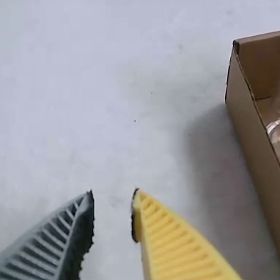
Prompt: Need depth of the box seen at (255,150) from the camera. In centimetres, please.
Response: 18.4 centimetres.

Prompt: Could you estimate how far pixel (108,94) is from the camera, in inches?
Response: 10.1 inches.

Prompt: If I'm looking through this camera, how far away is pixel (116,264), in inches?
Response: About 7.6 inches from the camera.

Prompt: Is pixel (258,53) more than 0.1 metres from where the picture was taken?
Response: Yes.

